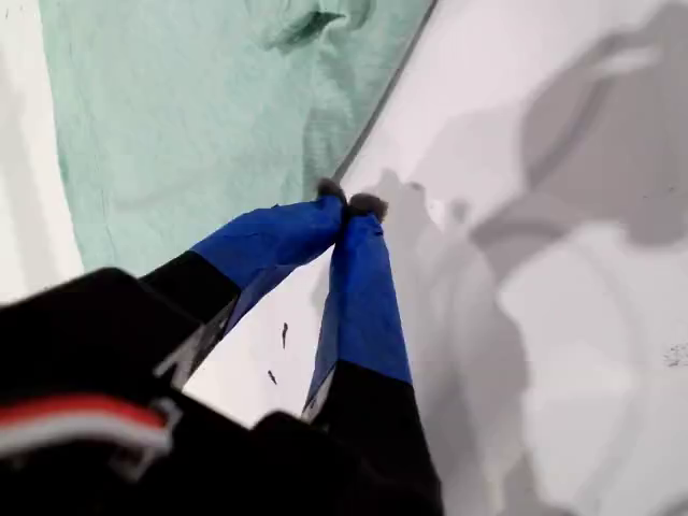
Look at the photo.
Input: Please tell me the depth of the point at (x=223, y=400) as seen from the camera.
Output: By my estimate, the point at (x=223, y=400) is 10.5 inches from the camera.
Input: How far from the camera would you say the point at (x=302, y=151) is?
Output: Measured from the camera, the point at (x=302, y=151) is 8.8 inches away.
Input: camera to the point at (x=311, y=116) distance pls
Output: By my estimate, the point at (x=311, y=116) is 8.7 inches from the camera.
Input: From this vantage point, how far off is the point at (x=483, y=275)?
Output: By my estimate, the point at (x=483, y=275) is 7.8 inches from the camera.
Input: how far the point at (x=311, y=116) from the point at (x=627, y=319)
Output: Measured point to point, the point at (x=311, y=116) and the point at (x=627, y=319) are 5.5 inches apart.
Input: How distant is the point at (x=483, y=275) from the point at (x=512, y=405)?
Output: The distance separating the point at (x=512, y=405) and the point at (x=483, y=275) is roughly 1.9 inches.
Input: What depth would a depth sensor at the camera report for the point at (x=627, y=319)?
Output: The camera sees the point at (x=627, y=319) at a depth of 7.0 inches.
